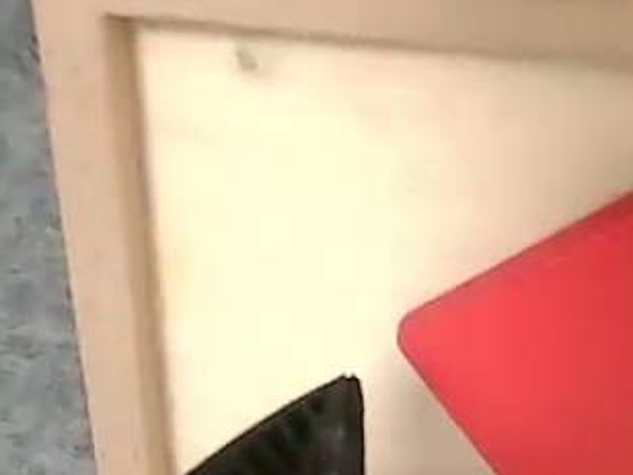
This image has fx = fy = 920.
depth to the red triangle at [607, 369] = 5.5 in
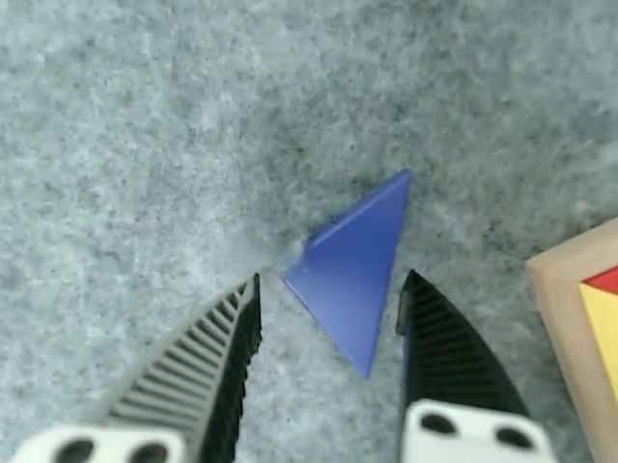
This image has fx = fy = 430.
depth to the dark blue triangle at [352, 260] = 5.1 in
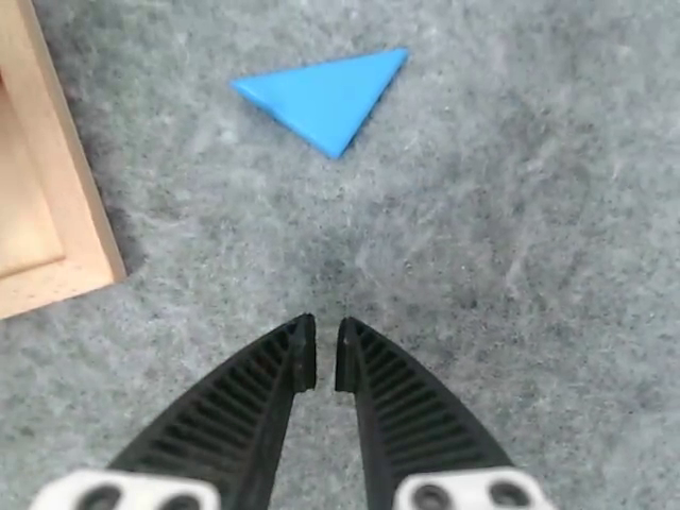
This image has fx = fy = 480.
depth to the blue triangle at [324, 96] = 5.1 in
